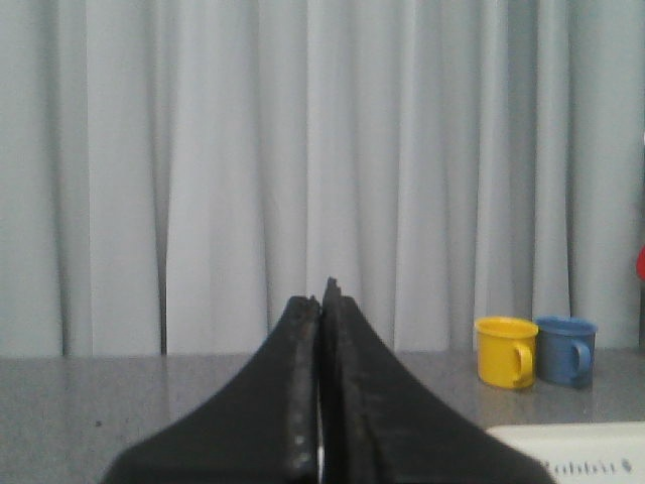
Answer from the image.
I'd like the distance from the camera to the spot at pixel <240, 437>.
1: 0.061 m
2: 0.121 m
1
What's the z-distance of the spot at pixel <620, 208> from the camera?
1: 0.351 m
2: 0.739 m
2
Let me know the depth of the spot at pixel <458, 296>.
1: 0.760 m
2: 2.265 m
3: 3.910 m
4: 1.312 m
1
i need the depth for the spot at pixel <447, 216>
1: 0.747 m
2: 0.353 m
1
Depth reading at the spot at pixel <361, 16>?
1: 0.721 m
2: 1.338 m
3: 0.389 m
1
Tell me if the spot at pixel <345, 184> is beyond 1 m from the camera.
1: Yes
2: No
2
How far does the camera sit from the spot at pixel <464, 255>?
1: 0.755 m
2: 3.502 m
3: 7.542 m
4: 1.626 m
1
